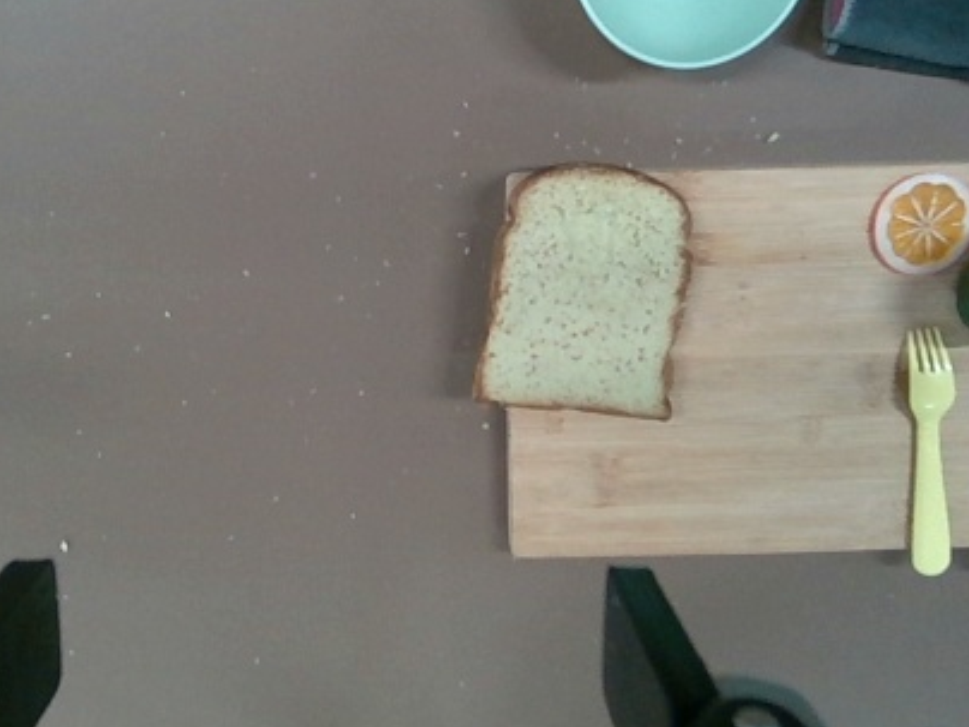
Splitting the photo down the middle, which half would be wrong to throw away if the cutting board located at x=783, y=452 is needed, left or right? Format: JSON
=> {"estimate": "right"}
If the camera pans steadily, which direction, right or left, makes the cutting board located at x=783, y=452 drop out of view soonest? Format: JSON
=> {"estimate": "left"}
